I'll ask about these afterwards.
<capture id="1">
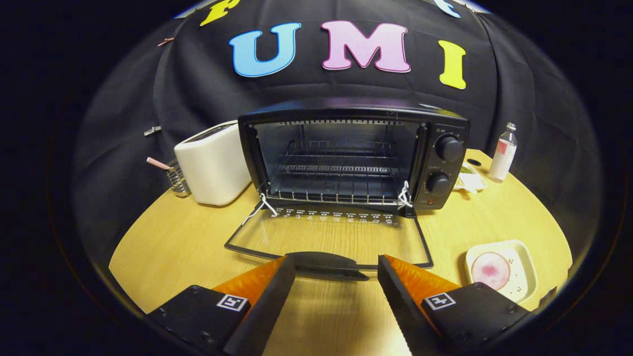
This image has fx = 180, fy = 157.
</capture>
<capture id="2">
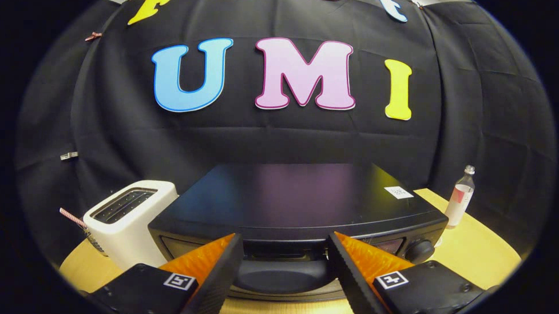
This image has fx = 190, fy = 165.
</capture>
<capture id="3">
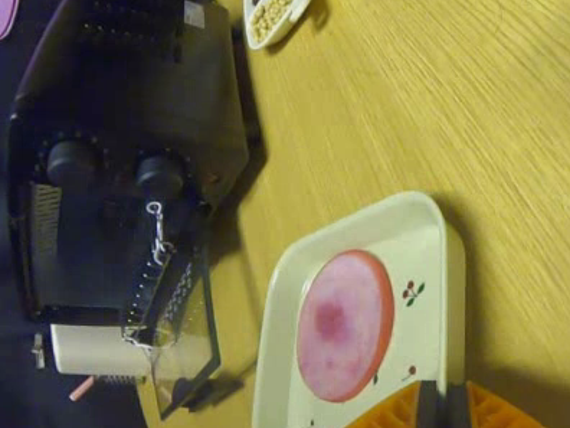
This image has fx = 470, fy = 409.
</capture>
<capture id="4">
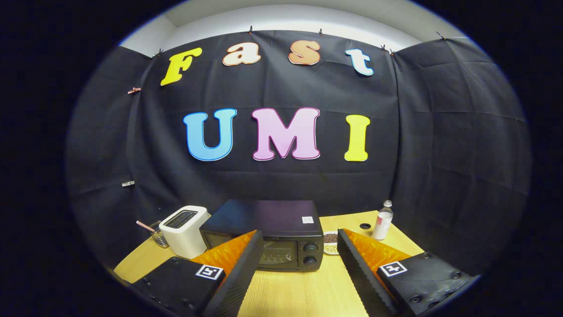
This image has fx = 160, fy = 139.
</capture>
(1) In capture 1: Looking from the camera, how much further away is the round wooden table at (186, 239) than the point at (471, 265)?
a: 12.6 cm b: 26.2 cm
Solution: a
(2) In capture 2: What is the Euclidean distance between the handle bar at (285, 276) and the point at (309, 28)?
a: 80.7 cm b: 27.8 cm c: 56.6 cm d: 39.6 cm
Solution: a
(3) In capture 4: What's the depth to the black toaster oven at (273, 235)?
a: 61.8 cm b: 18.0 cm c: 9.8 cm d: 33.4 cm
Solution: d
